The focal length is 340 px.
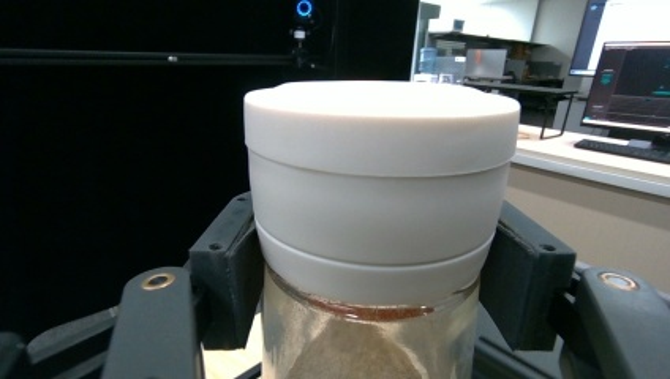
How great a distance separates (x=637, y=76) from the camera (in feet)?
4.752

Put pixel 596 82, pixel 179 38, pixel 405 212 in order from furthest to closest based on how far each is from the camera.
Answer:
pixel 596 82 > pixel 179 38 > pixel 405 212

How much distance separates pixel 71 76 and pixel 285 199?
3.756ft

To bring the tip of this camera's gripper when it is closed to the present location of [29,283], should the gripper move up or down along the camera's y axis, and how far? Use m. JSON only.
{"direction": "down", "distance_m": 0.270}

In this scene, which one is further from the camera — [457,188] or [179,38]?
[179,38]

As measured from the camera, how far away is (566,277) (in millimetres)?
72

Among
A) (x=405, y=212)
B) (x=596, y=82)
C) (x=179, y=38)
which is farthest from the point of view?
(x=596, y=82)

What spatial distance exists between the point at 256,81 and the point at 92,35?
56.0cm

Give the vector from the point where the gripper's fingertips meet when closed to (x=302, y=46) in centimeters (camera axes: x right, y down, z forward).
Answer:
(-13.0, -54.4, 117.4)

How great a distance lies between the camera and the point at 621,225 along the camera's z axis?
1261mm

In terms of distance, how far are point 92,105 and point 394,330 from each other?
1.177 metres

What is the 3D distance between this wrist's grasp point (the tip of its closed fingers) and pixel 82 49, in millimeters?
1075

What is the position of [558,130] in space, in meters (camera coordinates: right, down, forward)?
(1.162, -0.309, 1.774)

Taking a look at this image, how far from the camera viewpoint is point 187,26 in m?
1.043

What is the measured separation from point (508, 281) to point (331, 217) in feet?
0.155

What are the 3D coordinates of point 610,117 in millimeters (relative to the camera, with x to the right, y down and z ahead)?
(1243, -325, 1537)

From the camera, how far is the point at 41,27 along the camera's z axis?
81.3cm

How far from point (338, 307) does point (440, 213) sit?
0.028m

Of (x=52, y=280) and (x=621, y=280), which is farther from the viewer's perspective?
(x=52, y=280)

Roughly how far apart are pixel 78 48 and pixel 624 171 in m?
1.767

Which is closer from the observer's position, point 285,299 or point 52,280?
point 285,299

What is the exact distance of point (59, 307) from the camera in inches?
42.54

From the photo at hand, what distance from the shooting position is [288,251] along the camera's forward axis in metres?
0.070

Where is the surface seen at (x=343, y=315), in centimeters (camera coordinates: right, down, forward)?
(0.2, 2.6, 7.0)

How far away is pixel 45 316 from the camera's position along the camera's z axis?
1.058m

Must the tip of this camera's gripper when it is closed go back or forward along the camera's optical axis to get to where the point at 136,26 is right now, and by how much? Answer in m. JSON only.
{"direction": "forward", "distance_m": 0.836}

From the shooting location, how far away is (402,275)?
0.216 feet
